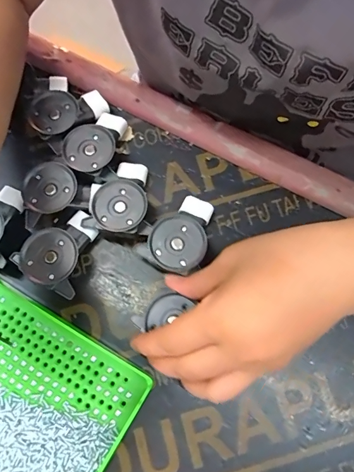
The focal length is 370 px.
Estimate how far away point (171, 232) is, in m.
0.28
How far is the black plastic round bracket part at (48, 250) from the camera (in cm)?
29.2
